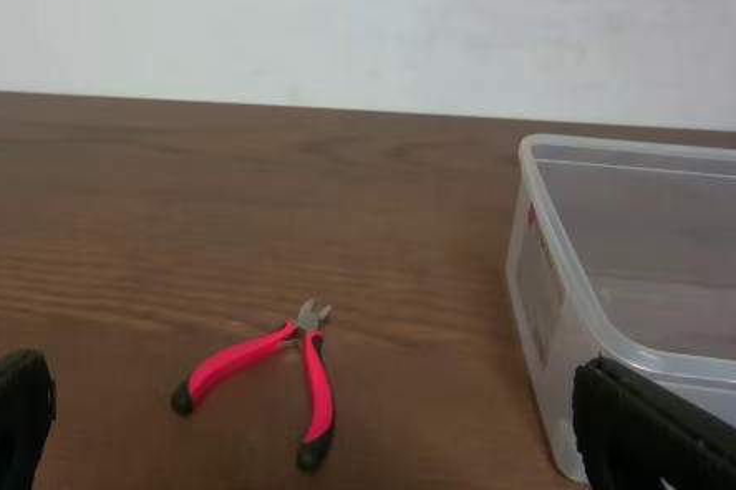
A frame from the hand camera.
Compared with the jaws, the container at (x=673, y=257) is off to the right.
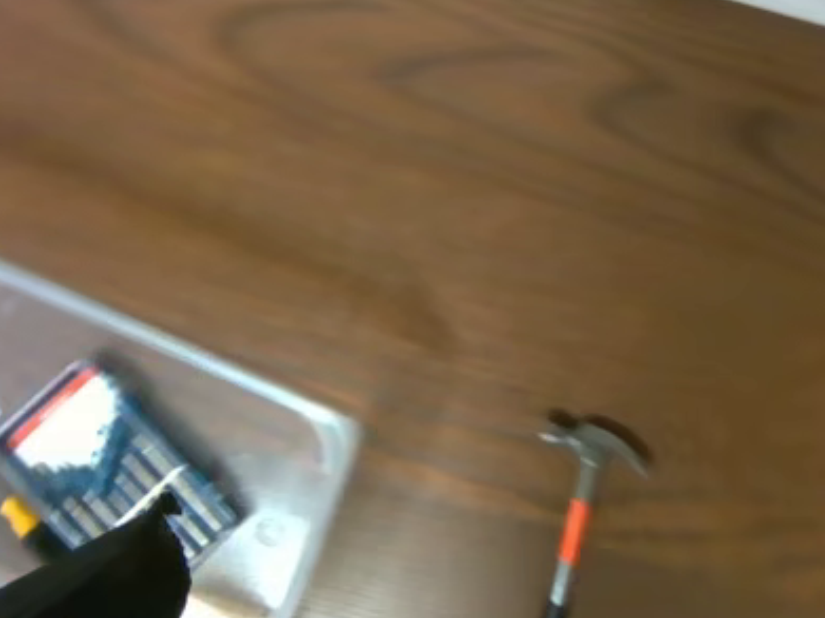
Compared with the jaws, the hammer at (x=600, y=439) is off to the right.
